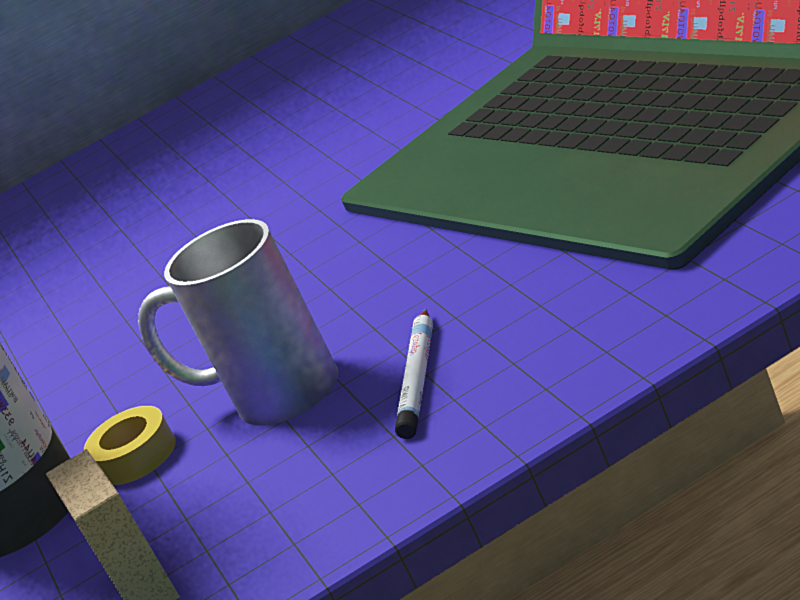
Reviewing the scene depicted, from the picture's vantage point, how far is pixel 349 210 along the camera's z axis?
48.47 inches

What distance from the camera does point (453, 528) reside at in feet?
2.909

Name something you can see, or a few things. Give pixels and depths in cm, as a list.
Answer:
- marker [414,377]: 98.7 cm
- box [110,530]: 88.4 cm

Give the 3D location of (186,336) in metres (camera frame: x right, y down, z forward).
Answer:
(-0.145, 0.025, 1.171)

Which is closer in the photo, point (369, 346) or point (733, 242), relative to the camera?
point (733, 242)

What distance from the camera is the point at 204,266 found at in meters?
1.039

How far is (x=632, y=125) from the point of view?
1.146m

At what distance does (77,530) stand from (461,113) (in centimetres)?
44.5

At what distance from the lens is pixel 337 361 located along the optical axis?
1061 mm

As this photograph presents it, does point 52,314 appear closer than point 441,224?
No

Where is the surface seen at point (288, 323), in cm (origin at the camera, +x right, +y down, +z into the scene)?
(-6.5, 1.4, 100.6)

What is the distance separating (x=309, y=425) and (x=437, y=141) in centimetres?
31.5

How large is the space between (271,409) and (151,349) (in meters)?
0.085

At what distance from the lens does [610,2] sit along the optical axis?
4.150 ft

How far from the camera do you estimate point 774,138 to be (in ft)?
3.467

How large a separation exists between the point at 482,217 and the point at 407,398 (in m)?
0.192

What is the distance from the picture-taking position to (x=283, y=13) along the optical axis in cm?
160.9

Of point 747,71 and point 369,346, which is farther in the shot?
point 747,71
